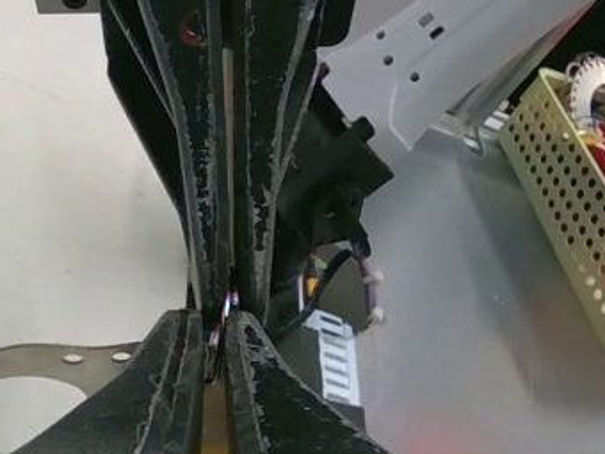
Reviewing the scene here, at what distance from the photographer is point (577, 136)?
758mm

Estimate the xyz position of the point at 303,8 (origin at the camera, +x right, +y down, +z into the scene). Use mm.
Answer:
(0, -40, 143)

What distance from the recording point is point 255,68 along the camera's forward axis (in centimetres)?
14.3

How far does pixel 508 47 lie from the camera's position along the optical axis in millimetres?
445

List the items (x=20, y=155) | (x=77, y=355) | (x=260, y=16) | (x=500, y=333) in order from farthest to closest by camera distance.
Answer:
1. (x=500, y=333)
2. (x=20, y=155)
3. (x=77, y=355)
4. (x=260, y=16)

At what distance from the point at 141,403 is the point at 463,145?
29.93 inches

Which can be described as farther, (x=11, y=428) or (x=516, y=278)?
(x=516, y=278)

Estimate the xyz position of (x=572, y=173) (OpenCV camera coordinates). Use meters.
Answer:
(0.252, -0.050, 0.759)

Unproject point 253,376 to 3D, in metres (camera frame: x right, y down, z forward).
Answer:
(-0.007, 0.021, 0.106)

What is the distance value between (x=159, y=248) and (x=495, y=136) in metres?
0.474

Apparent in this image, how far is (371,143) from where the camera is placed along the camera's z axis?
1.483ft

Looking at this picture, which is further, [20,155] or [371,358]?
[371,358]

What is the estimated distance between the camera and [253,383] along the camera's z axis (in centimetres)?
10.4

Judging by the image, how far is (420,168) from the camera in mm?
756

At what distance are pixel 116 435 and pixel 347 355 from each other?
0.473 m

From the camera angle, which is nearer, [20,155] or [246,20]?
[246,20]

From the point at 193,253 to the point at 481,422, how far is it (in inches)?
18.53

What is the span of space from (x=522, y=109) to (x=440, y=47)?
418 mm

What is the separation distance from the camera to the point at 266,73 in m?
0.143

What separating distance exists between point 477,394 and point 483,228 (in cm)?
19.8

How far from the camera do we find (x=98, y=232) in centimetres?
49.7

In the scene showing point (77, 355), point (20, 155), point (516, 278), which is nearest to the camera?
point (77, 355)

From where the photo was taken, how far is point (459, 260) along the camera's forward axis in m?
0.691
